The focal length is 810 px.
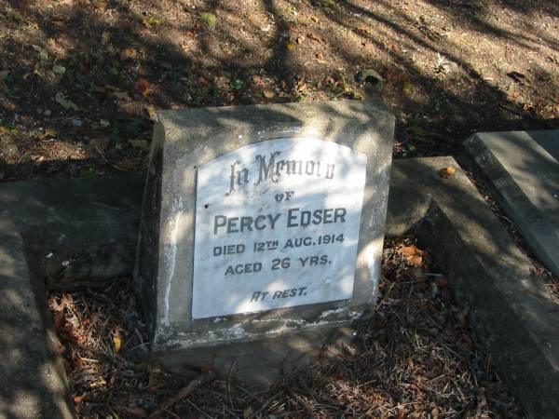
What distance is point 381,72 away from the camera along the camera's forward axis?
6.25 m

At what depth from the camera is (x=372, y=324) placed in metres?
4.25

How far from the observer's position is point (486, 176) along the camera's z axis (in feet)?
16.1

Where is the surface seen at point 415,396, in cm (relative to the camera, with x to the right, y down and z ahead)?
(66, 91, 392)

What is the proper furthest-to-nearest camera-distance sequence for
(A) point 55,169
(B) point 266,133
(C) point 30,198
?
(A) point 55,169 → (C) point 30,198 → (B) point 266,133

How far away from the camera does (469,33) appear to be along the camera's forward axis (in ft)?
22.7

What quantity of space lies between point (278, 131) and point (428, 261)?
1.47 metres

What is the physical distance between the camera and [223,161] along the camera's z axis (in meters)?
3.49

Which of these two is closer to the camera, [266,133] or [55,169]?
[266,133]

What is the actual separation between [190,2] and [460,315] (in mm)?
3425

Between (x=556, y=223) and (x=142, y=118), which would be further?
(x=142, y=118)

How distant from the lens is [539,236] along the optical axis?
179 inches

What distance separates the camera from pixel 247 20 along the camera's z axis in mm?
6344

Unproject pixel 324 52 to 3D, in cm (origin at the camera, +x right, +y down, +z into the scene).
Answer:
(35, -122, 626)

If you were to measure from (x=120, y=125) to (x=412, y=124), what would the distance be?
2.07m

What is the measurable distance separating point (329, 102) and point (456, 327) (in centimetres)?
141

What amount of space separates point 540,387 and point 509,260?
79 centimetres

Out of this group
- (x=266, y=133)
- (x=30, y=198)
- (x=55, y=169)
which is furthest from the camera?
(x=55, y=169)

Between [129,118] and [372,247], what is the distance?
217 centimetres

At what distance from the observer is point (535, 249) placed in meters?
4.52

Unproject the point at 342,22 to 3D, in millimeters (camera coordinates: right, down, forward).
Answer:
(516, -1531, 6617)

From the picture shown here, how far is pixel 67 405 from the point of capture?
3.34 m

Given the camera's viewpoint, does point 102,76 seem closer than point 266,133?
No
